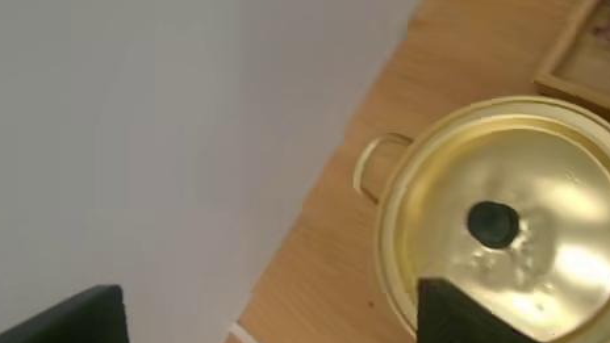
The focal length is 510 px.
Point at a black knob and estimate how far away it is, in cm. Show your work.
Position in the image: (491, 221)
Opposite edges: (492, 201), (492, 247)
Span in the image = 247 - 201 = 46 px
Physical span ≈ 2.6 cm
Depth = focal length · physical span / span in the image = 510 · 2.6 / 46 = 28.8 cm
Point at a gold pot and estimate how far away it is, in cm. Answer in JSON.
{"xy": [523, 201], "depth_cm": 30.2}
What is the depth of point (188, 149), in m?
0.38
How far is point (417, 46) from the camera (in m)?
0.46
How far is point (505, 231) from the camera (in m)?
0.29
